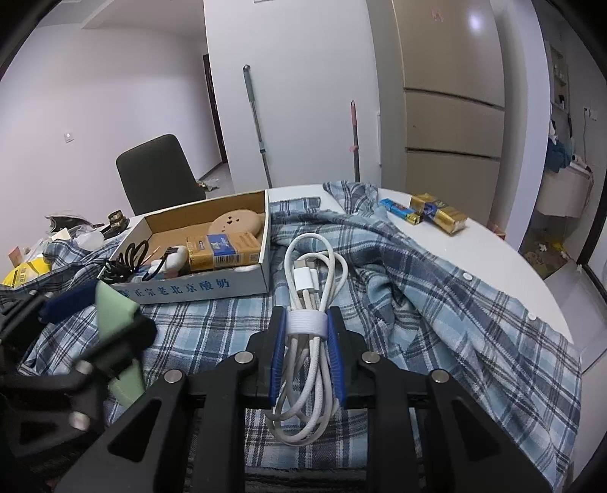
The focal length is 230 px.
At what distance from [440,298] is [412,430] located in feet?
0.436

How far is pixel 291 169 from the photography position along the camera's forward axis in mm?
1371

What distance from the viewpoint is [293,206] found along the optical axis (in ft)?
1.292

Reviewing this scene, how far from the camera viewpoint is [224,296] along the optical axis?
23.5 centimetres

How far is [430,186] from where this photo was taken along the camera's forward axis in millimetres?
868

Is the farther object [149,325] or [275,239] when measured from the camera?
[275,239]

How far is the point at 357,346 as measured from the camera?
0.087 m

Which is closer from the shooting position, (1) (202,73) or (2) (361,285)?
(2) (361,285)

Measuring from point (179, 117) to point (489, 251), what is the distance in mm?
3504

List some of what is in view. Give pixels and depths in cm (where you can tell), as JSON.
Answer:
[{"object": "shirt", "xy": [436, 303], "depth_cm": 15.2}, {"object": "pouch", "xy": [113, 314]}, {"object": "black chair", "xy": [159, 170], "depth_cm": 92.6}, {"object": "coiled white cable", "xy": [311, 276]}, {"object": "white round table", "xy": [511, 265]}]

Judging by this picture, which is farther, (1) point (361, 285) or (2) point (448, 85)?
(2) point (448, 85)

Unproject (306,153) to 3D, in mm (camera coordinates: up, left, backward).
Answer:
(596, -24, -1308)

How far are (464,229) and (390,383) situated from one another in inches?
13.08

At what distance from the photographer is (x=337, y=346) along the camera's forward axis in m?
0.087

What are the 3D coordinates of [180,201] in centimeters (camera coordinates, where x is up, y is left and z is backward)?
(27.2, 64.8, -109.5)

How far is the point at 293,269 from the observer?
0.460 ft

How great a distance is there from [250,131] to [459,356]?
4.708 feet

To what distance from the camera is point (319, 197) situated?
41.7 centimetres
